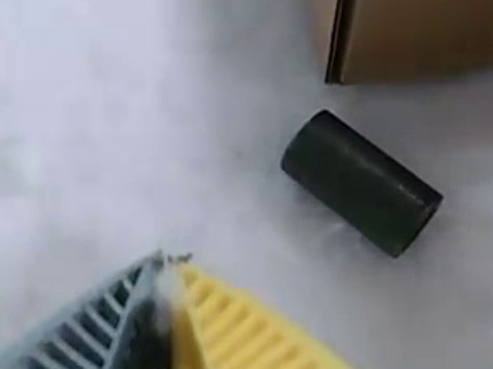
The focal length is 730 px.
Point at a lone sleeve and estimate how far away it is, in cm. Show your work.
Pixel: (363, 182)
Opposite edges: (295, 135), (421, 230)
Size in pixels = √((421 - 295)² + (230 - 135)²) = 158 px
True size ≈ 3.7 cm
Distance = focal length × true size / size in pixels = 730 × 3.7 / 158 = 17.1 cm
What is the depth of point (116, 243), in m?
0.187
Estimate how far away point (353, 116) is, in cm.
19.7
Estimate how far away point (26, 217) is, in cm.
19.3
